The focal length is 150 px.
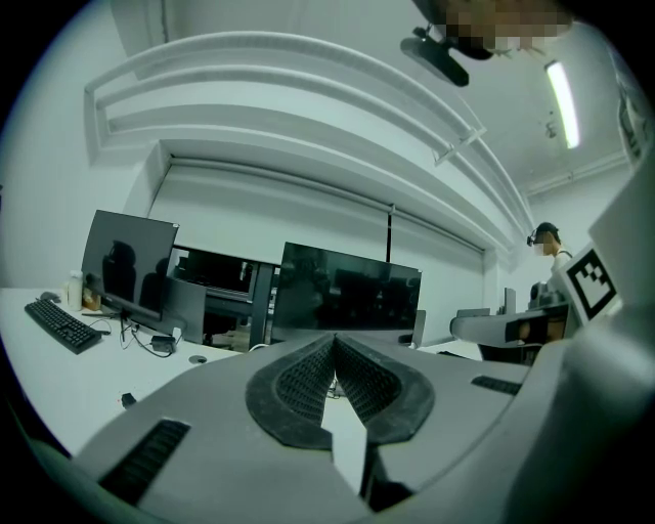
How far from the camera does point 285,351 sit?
2.92 inches

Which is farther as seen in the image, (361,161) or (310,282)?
(361,161)

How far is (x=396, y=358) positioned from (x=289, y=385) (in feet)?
0.164

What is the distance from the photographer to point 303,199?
98.2cm

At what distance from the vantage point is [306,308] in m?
0.495

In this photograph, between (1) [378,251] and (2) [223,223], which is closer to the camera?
(2) [223,223]

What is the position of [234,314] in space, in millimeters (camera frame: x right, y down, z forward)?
(-575, 335, 822)

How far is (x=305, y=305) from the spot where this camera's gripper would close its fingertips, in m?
0.407

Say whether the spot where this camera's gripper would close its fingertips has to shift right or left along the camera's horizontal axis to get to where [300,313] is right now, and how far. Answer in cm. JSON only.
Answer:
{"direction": "left", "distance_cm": 10.4}

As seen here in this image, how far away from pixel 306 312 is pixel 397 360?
467 mm

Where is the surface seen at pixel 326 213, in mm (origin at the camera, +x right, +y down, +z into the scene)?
(-18, -314, 1021)

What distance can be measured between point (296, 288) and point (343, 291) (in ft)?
0.541

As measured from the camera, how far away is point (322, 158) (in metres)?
0.827

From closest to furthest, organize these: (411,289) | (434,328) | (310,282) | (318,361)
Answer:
(318,361), (310,282), (411,289), (434,328)

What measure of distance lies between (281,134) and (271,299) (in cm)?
103.9

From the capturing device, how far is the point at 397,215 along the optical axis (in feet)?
3.910

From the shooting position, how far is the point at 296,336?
479mm

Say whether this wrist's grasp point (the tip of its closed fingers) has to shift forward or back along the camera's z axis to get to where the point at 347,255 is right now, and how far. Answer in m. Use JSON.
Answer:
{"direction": "forward", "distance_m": 0.444}

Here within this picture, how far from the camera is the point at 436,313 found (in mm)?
1222

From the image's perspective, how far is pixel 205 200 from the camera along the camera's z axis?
0.782 meters

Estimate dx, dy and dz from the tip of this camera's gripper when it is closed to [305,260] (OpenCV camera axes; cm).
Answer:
(-8.8, -5.1, 39.6)

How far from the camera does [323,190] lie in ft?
3.356

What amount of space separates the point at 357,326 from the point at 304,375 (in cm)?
52.8

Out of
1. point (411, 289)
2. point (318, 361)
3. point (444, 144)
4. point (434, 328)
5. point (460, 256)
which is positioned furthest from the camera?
point (460, 256)

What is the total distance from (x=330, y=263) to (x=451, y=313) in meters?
1.569

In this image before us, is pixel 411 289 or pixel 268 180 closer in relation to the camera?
pixel 411 289

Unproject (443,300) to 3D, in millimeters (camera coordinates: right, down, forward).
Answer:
(1103, 396, 1271)
